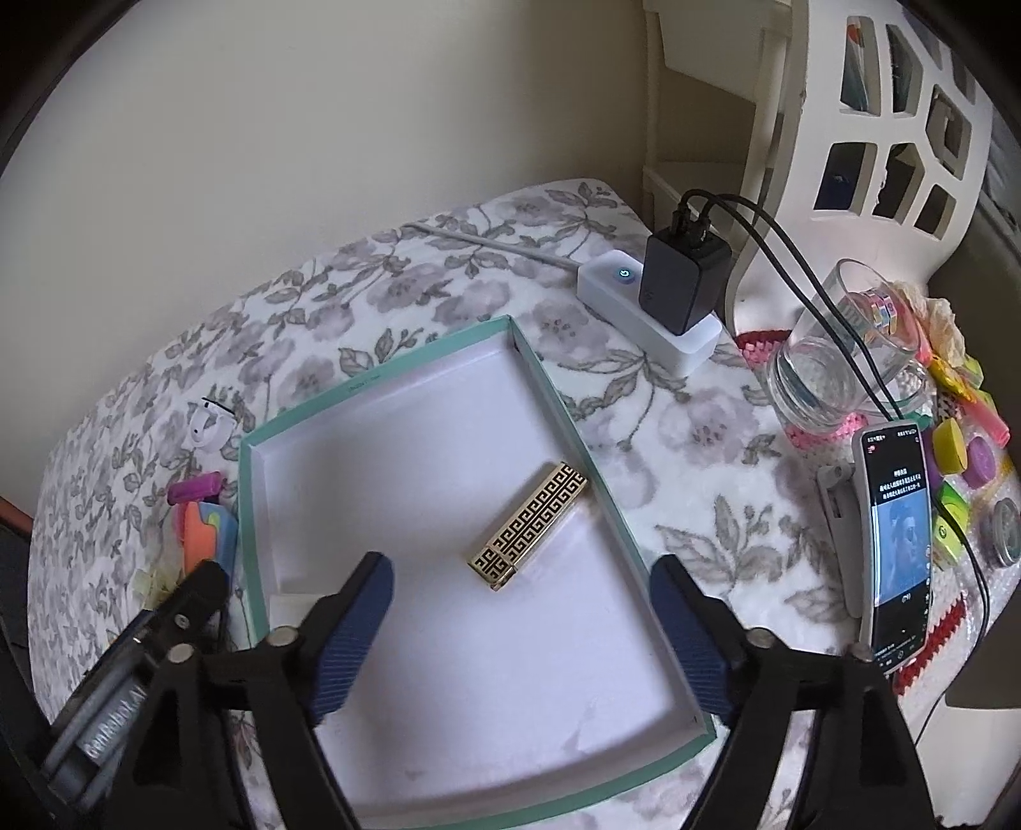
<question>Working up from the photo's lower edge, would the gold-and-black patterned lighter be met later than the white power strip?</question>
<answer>no</answer>
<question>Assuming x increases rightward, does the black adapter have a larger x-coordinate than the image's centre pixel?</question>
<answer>yes</answer>
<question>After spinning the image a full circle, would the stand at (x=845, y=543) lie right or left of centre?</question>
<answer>right</answer>
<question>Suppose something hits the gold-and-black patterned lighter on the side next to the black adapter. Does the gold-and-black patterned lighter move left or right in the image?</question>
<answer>left</answer>
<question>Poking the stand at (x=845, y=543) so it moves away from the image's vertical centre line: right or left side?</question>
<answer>left</answer>
